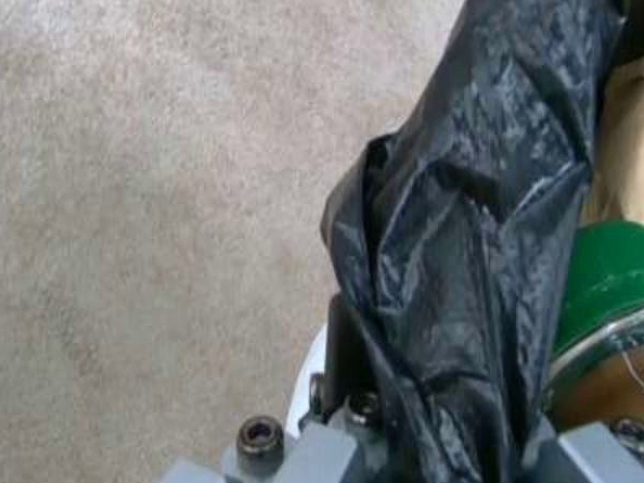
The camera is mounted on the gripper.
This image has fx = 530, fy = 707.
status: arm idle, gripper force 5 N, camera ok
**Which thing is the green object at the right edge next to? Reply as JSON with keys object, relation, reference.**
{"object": "green object", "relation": "next to", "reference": "crumpled black plastic"}

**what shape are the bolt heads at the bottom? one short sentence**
The bolt heads are round.

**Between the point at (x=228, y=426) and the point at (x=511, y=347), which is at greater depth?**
the point at (x=228, y=426)

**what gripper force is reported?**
5 N

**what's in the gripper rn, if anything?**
black plastic, looks like a bag

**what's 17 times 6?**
102

